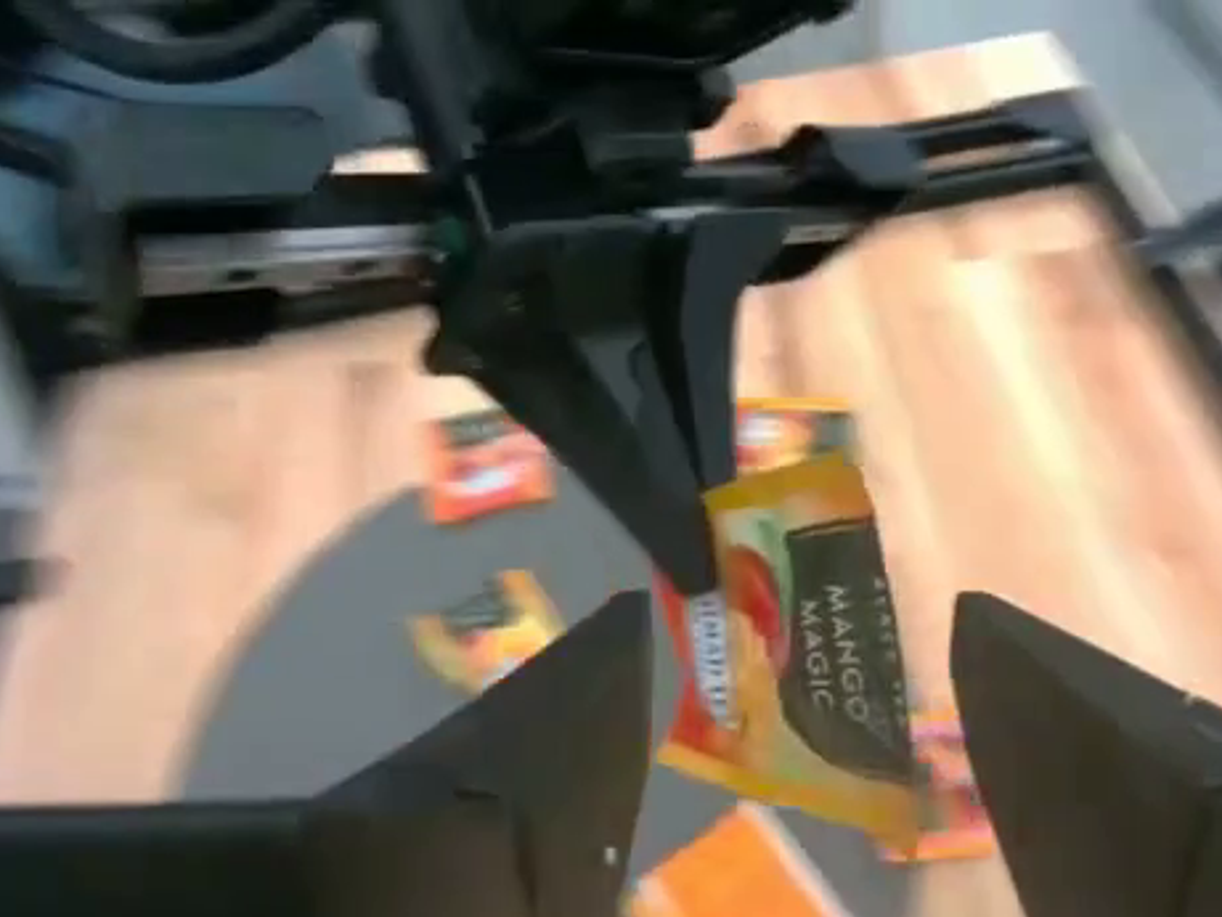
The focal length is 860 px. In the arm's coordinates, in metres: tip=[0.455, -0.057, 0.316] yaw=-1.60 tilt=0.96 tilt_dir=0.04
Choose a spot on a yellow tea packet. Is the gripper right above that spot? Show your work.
Yellow tea packet: pixel (815, 650)
Going straight down, the gripper lands at: (818, 749)
Gap right in the picture ≈ 0.000 m
Gap up in the picture ≈ 0.016 m
Picture right, in the arm's axes = (cos(yaw), sin(yaw)) = (cos(-1.60), sin(-1.60)) = (-0.029, -1.000)
Picture up, in the arm's axes = (-sin(yaw), cos(yaw)) = (1.000, -0.029)
Move = gap right × picture right + gap up × picture up = 0.000 × (-0.029, -1.000) + 0.016 × (1.000, -0.029) = (0.016, 0.000) m
New position = tip + move = (0.455, -0.057) + (0.016, 0.000) = (0.471, -0.057) m
Length of the move = √(0.016² + 0.000²) = 0.016 m
Lined up (within 0.02 m)? 0.016 < 0.02, so yes
